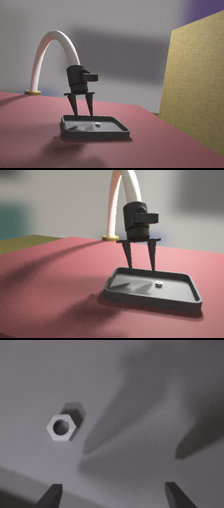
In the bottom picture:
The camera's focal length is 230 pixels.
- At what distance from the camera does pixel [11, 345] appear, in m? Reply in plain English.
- The camera is 0.165m from pixel [11, 345].
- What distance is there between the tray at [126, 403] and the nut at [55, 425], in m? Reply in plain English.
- I'd say 0.048m.
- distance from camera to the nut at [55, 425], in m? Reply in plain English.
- About 0.147m from the camera.
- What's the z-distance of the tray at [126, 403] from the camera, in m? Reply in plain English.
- Around 0.151m.
